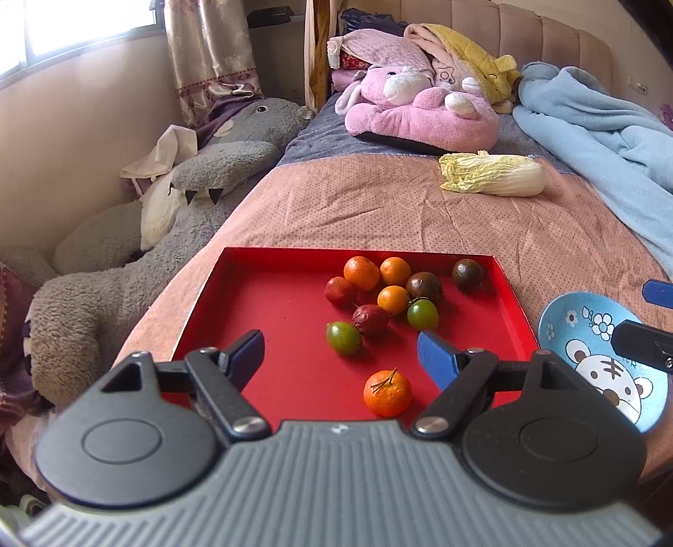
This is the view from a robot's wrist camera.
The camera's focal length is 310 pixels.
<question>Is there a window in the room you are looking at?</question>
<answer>Yes, at the upper left.</answer>
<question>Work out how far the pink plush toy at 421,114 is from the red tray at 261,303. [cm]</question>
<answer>51.3</answer>
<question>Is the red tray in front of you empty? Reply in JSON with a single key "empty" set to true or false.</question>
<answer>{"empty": false}</answer>
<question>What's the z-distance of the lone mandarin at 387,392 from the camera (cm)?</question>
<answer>22.0</answer>
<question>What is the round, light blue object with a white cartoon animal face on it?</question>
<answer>A plate</answer>
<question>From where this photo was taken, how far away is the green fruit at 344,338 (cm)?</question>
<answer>27.0</answer>
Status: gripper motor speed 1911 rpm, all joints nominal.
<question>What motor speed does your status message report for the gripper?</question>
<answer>The gripper motor speed is reported as 1911 rpm.</answer>
